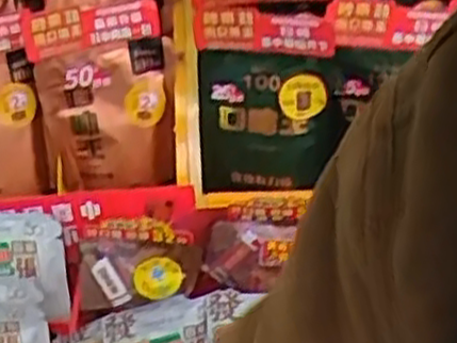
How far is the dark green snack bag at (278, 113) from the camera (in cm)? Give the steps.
Edges: (198, 121), (341, 121)
True span ≈ 17.0 cm
Span in the image = 341 - 198 = 143 px
Focal length ≈ 830 px
Distance from the camera = focal length × true span / span in the image = 830 × 17.0 / 143 = 98.7 cm
